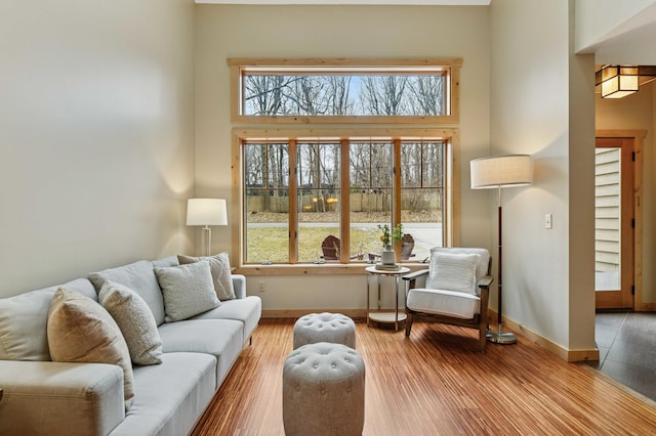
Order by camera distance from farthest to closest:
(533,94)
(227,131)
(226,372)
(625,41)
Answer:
1. (227,131)
2. (533,94)
3. (625,41)
4. (226,372)

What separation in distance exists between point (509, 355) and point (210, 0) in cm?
500

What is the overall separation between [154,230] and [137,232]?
0.93 ft

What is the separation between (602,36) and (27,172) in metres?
3.90

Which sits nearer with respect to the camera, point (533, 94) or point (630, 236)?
point (533, 94)

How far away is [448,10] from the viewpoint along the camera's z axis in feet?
13.6

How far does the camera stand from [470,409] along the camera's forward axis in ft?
7.04

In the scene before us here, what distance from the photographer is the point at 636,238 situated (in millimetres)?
4277

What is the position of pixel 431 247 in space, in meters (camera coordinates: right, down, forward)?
(1.32, 0.38, 4.37)

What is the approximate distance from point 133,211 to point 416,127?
3201 mm

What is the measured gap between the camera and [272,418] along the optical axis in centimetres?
207

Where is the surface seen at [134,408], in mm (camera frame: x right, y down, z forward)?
(-784, 776, 1381)

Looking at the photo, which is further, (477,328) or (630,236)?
(630,236)

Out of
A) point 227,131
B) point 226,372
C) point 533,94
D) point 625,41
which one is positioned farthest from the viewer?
point 227,131

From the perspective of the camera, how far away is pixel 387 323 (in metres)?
3.77

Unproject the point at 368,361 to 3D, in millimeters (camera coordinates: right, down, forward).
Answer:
(341, 1212, 2863)

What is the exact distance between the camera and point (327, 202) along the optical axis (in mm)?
4332

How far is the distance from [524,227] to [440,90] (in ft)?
6.56

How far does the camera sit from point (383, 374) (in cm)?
264

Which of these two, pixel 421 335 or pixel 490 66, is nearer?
pixel 421 335

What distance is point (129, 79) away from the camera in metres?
2.77

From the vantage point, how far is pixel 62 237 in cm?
205

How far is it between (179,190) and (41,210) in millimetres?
1854
